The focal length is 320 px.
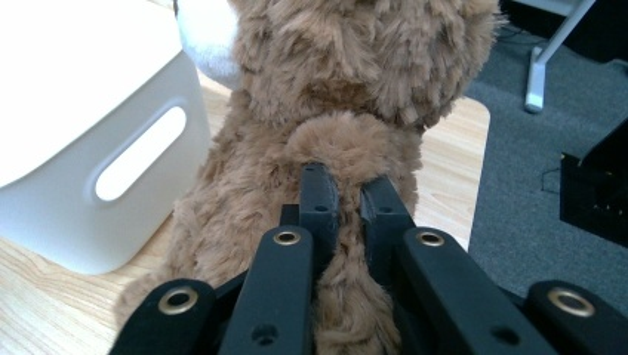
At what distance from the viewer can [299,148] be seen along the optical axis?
0.354 feet

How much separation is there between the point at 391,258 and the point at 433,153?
323 millimetres

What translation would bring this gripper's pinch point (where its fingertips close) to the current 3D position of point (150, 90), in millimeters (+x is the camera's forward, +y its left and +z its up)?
(91, 112, 61)

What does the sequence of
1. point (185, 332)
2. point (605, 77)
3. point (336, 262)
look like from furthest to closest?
point (605, 77), point (336, 262), point (185, 332)

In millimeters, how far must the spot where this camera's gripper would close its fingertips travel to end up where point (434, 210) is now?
251

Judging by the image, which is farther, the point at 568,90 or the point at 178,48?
the point at 568,90

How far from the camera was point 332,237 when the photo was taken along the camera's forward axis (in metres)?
0.082

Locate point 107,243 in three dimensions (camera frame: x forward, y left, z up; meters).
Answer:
(0.238, 0.153, -0.049)

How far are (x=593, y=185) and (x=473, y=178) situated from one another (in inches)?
44.52

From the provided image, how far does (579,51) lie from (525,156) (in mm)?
818

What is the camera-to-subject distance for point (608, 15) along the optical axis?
1.374m

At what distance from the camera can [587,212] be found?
1.078 m

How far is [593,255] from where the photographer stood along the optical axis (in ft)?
3.284

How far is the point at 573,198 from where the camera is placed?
3.627ft

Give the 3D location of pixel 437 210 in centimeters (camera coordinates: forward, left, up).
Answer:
(33.3, -12.9, -3.5)

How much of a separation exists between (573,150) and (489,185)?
0.443m

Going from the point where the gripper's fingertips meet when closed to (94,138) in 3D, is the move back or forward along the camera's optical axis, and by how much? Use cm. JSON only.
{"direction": "forward", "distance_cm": 6.8}

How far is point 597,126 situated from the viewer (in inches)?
52.62

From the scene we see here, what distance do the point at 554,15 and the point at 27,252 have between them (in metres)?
2.109

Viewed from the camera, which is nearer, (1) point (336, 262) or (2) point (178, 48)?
(1) point (336, 262)

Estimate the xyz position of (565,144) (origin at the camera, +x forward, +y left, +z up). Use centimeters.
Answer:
(126.3, -99.6, 13.1)

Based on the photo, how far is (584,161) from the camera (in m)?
1.099

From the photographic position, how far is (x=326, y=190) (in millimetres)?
89

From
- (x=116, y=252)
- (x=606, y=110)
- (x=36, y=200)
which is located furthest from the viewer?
(x=606, y=110)

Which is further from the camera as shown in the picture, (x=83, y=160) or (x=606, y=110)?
(x=606, y=110)

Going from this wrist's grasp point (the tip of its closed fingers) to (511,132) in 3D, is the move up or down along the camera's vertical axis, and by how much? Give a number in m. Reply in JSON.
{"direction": "up", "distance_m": 0.186}

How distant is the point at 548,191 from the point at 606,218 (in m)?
0.182
